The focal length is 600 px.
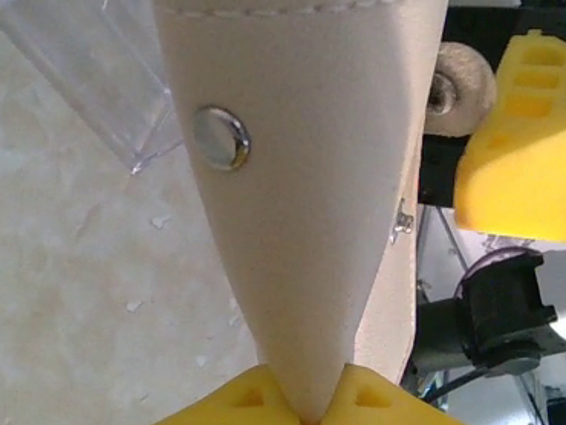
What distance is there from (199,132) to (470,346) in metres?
0.49

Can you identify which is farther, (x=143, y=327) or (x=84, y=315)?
(x=143, y=327)

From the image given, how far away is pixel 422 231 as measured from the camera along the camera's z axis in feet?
2.40

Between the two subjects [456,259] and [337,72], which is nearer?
[337,72]

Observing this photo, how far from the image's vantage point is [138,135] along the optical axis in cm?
32.8

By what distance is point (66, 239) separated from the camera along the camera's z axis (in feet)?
0.89

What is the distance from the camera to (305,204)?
0.07 meters

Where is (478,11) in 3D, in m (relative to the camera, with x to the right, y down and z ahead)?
(0.060, -0.062, 0.180)

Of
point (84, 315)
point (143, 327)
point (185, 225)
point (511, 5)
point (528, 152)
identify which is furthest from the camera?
point (185, 225)

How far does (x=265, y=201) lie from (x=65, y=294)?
8.52 inches

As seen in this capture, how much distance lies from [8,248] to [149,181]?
98mm

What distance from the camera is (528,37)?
0.523 ft

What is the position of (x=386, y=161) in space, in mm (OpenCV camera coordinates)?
(12, -6, 69)

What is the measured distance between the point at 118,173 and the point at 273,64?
0.862 feet

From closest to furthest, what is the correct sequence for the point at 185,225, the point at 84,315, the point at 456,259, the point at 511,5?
the point at 511,5, the point at 84,315, the point at 185,225, the point at 456,259

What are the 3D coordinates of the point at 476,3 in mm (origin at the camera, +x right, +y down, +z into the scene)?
(61, -66, 185)

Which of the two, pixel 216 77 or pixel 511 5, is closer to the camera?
pixel 216 77

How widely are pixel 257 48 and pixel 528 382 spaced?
109.5 centimetres

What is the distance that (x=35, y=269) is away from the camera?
0.830 ft

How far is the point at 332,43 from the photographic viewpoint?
0.06m

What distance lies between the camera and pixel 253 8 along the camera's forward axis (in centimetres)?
5.9

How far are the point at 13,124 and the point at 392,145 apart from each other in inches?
9.22

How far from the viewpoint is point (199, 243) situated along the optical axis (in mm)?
352
